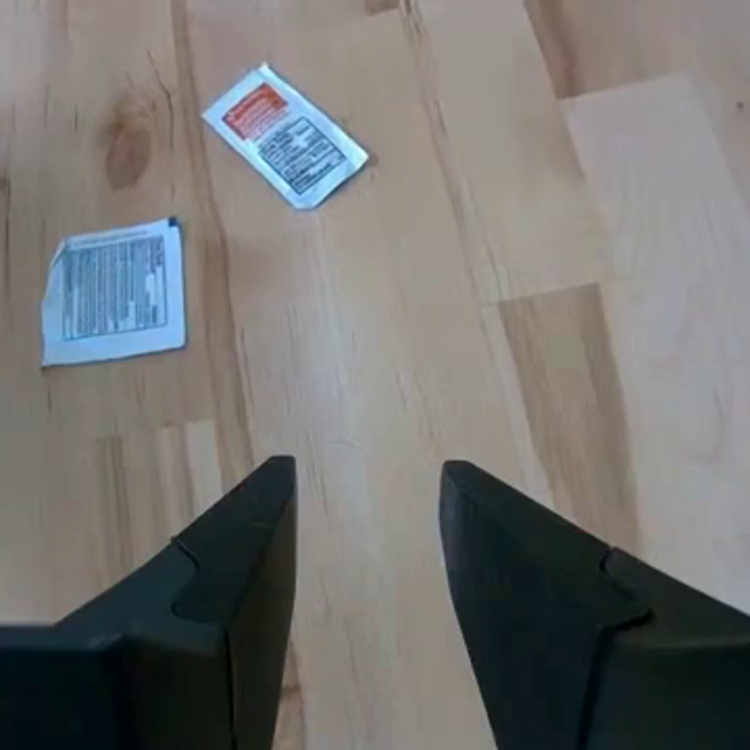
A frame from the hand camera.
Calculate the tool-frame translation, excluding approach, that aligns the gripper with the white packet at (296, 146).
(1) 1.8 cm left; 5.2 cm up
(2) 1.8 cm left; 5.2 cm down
(1) 1.8 cm left; 5.2 cm up
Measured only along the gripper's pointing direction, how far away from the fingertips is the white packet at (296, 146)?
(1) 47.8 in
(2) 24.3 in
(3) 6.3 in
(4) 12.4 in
(3) 6.3 in
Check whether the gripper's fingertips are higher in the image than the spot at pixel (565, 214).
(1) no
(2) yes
(1) no
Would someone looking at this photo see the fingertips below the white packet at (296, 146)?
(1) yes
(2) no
(1) yes
